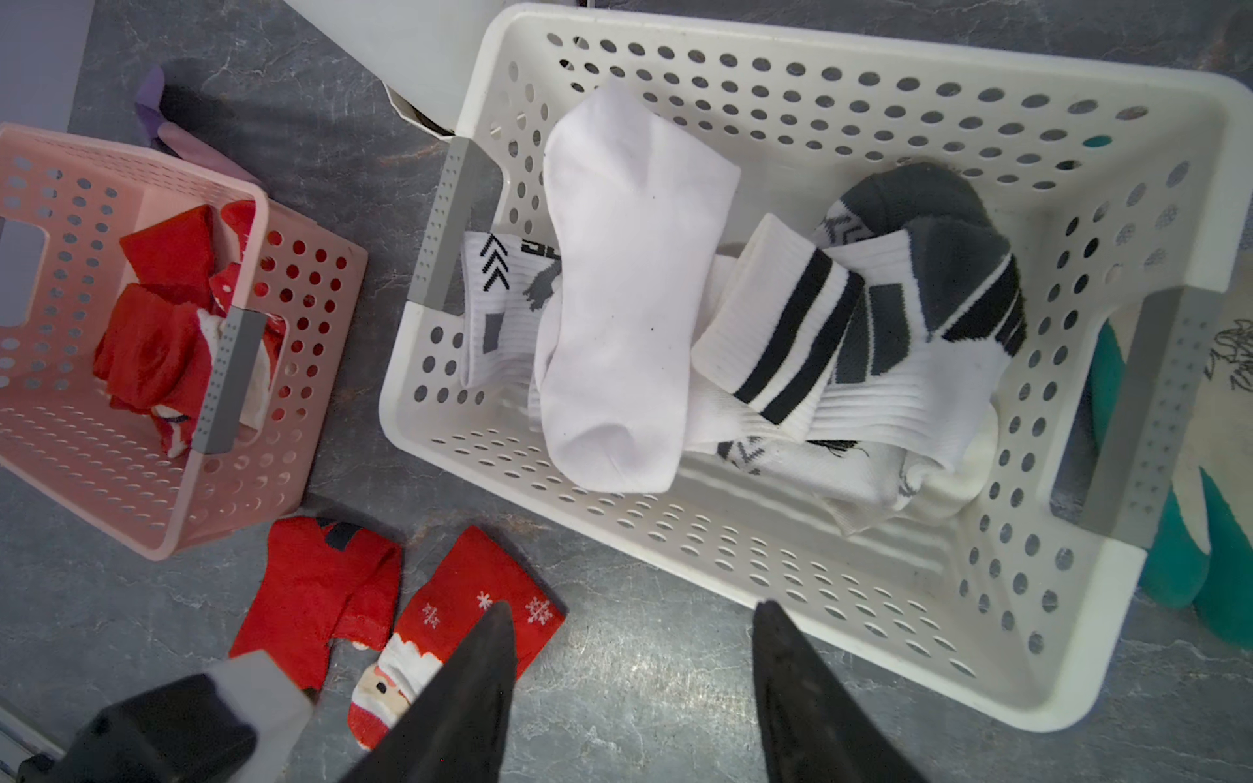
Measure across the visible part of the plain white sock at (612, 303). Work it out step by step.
Physical size ≈ 16.0 cm
Edge pixels: (575, 482), (652, 114)
Size in pixels = √((652 - 575)² + (482 - 114)²) = 376 px
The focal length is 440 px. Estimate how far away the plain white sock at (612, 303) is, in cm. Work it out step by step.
Distance = focal length · physical size / size in pixels = 440 · 16.0 / 376 = 18.7 cm
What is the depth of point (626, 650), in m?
0.26
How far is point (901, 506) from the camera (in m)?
0.20
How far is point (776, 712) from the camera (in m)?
0.08
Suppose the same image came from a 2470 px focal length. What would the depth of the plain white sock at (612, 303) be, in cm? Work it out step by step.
Distance = focal length · physical size / size in pixels = 2470 · 16.0 / 376 = 105.1 cm
